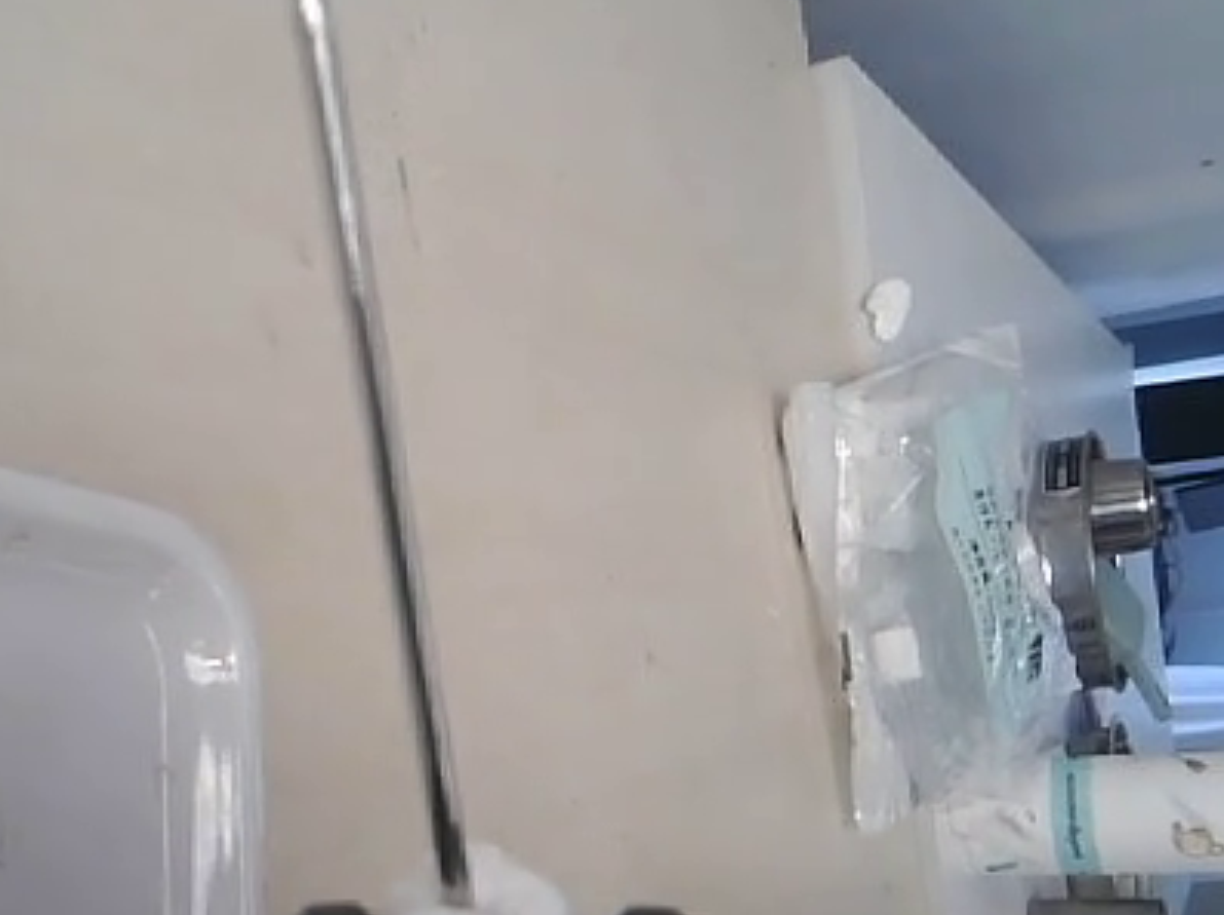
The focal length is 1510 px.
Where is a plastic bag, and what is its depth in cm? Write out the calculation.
Position in the image: (960, 670)
Opposite edges: (932, 352), (967, 794)
Size in pixels = √((967 - 932)² + (794 - 352)²) = 443 px
Actual size ≈ 22.1 cm
Depth = focal length × actual size / size in pixels = 1510 × 22.1 / 443 = 75.3 cm
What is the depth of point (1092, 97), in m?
1.252
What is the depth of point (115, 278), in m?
0.292
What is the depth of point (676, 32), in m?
0.609
